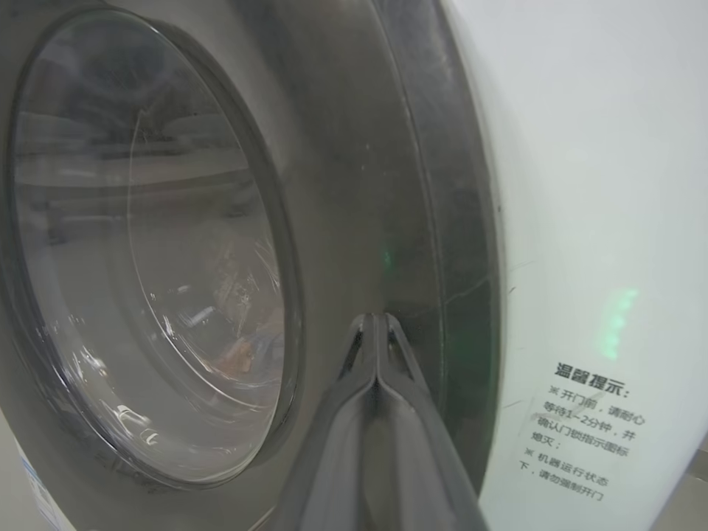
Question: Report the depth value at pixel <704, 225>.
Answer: 71 mm

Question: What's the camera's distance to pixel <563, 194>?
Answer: 82 mm

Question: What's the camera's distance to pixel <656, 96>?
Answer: 71 mm

